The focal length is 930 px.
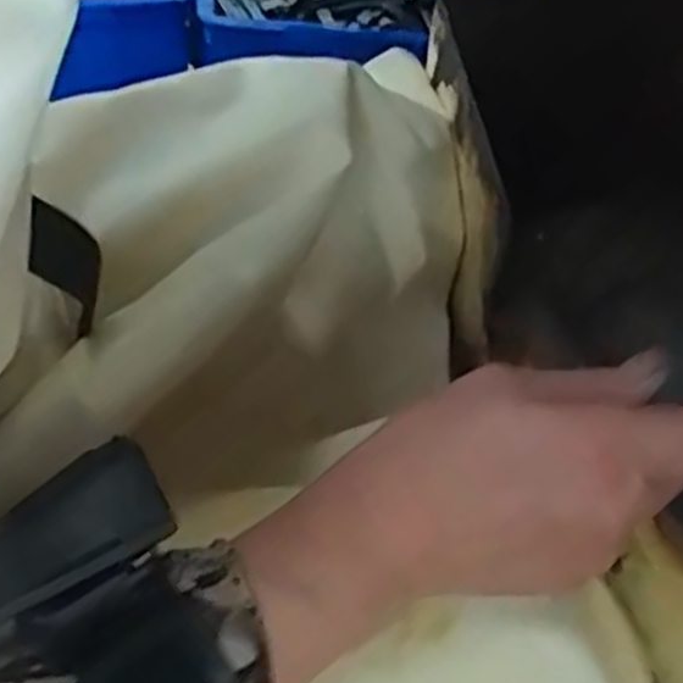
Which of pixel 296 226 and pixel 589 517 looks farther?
pixel 296 226

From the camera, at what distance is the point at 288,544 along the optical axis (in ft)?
0.923

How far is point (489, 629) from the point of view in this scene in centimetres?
31.7

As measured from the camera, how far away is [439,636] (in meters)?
0.317

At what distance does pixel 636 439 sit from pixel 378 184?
264 mm

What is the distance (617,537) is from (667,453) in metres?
0.031

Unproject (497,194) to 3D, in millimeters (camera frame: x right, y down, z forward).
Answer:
(82, -76, 487)

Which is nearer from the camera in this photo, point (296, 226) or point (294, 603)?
point (294, 603)

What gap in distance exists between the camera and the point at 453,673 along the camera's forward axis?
31.8 cm

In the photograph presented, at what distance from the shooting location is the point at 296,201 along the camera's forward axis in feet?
1.465

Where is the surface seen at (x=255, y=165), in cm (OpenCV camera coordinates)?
(-4.2, -8.7, 46.7)

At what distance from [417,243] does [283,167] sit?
0.101m

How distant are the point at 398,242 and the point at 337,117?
82mm

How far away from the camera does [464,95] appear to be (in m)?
0.528

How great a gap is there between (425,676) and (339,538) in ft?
0.233

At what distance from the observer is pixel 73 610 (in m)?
0.261

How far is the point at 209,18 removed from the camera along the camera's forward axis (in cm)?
69.3

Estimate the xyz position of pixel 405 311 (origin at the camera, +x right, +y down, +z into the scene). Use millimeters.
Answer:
(37, -17, 535)

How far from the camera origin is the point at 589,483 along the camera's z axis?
28.7 centimetres

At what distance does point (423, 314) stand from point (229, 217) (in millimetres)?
144
